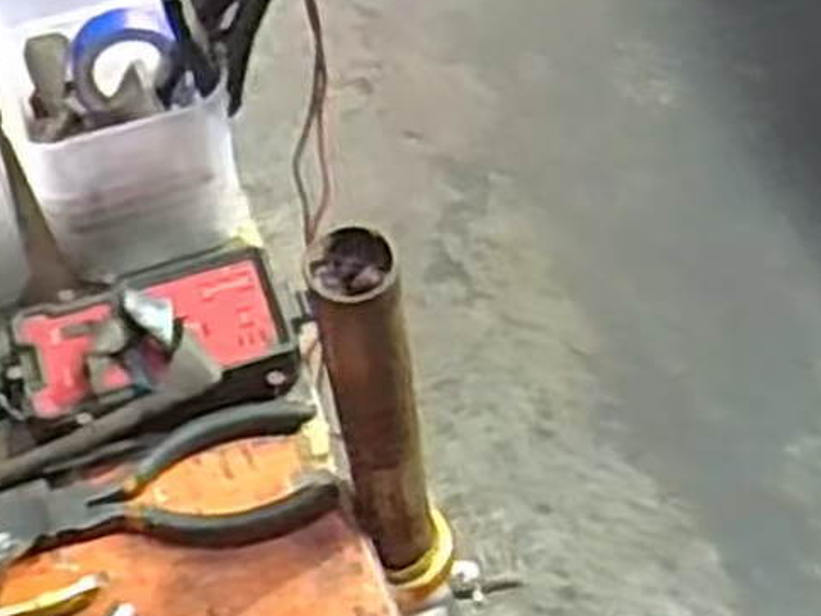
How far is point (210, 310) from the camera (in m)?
0.522
